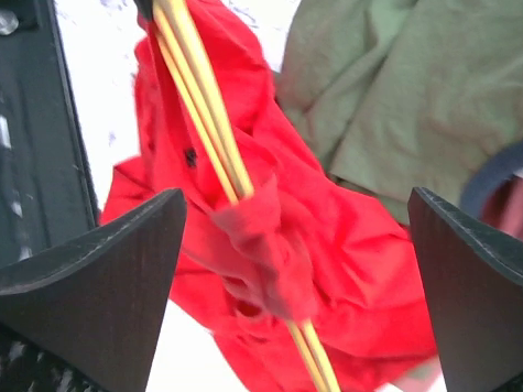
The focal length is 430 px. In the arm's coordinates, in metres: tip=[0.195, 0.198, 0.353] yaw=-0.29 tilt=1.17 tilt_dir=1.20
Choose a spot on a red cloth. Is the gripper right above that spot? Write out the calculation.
Red cloth: at (370, 306)
Going straight down, the gripper lands at: (275, 220)
Offset right in the image ≈ 0.108 m
Offset up in the image ≈ -0.054 m
Image right, in the arm's axes = (cos(yaw), sin(yaw)) = (cos(-0.29), sin(-0.29)) = (0.958, -0.286)
Image up, in the arm's axes = (-sin(yaw), cos(yaw)) = (0.286, 0.958)
Move = offset right × image right + offset up × image up = 0.108 × (0.958, -0.286) + (-0.054) × (0.286, 0.958) = (0.088, -0.083) m
Goal = tip + move = (0.195, 0.198) + (0.088, -0.083) = (0.283, 0.115) m
Length of the move = √(0.088² + (-0.083)²) = 0.121 m
Lined up (within 0.02 m)? 0.121 ≥ 0.02, so no
